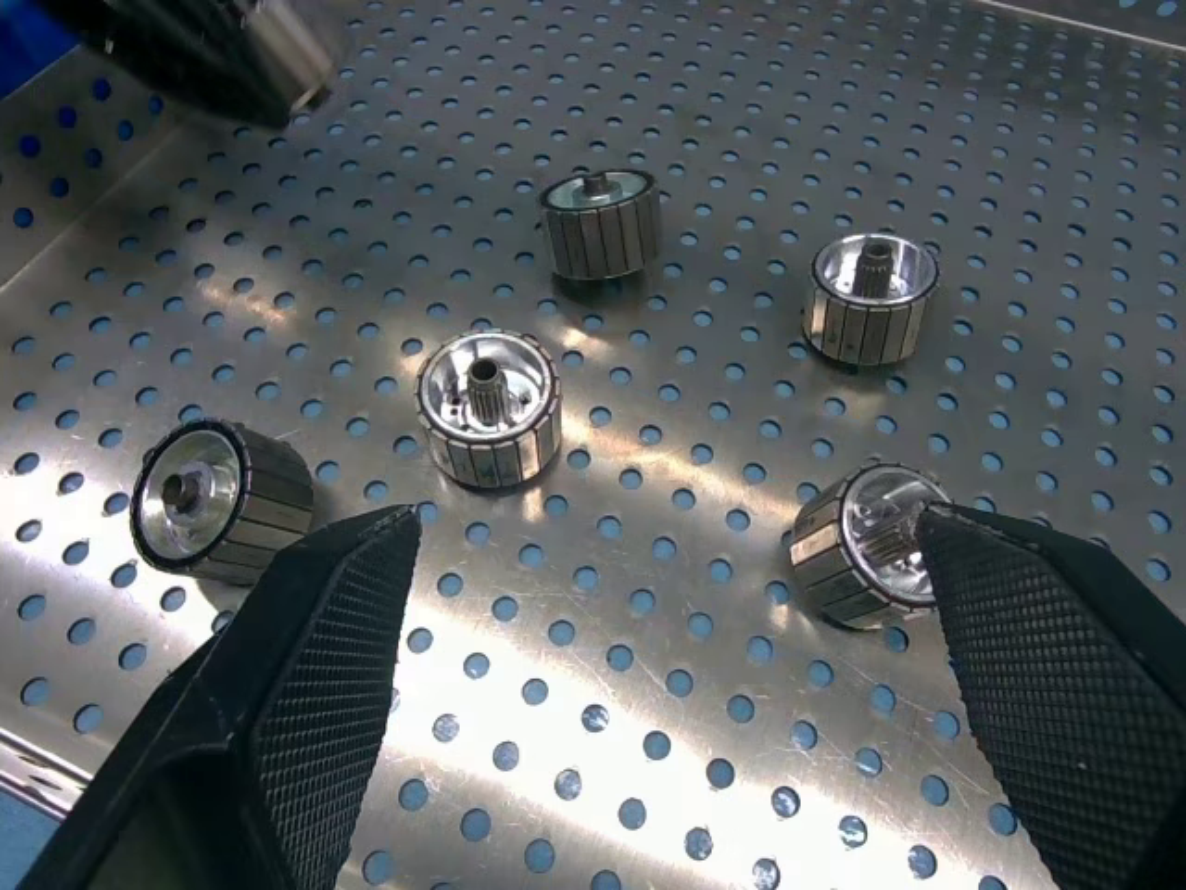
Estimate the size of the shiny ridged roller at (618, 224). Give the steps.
Physical span: about 3.6 cm
Edges: (544, 228), (659, 222)
Span in pixels = sqrt((659 - 544)^2 + (228 - 222)^2) = 115 px
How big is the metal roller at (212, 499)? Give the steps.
Physical span: about 4.4 cm
Edges: (136, 483), (310, 520)
Span in pixels = sqrt((310 - 136)^2 + (520 - 483)^2) = 178 px
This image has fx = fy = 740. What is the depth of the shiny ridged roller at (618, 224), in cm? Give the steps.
Distance = focal length * physical span / span in pixels = 740 * 3.6 / 115 = 23.2 cm
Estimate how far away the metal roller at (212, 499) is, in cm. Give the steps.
Distance = focal length * physical span / span in pixels = 740 * 4.4 / 178 = 18.3 cm
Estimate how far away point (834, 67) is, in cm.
31.5
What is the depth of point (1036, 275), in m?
0.26
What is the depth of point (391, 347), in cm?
23.6
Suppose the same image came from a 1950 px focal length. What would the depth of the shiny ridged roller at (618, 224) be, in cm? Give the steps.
Distance = focal length * physical span / span in pixels = 1950 * 3.6 / 115 = 61.0 cm
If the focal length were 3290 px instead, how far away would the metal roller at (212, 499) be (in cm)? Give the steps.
Distance = focal length * physical span / span in pixels = 3290 * 4.4 / 178 = 81.3 cm
